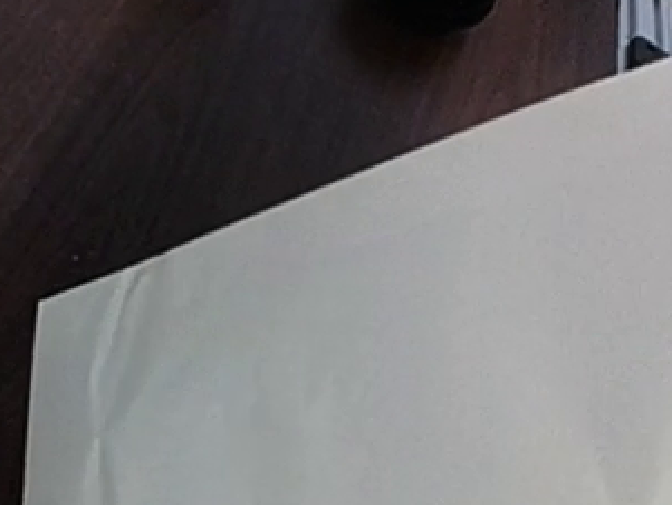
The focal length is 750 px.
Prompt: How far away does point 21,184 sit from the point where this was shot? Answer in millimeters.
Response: 332

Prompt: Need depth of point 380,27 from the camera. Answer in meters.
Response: 0.468

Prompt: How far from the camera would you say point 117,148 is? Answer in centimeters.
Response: 35.9

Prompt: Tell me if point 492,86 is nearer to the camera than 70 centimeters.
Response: yes

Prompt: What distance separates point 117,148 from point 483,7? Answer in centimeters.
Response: 25.7

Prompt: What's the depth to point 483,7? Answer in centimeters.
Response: 47.0

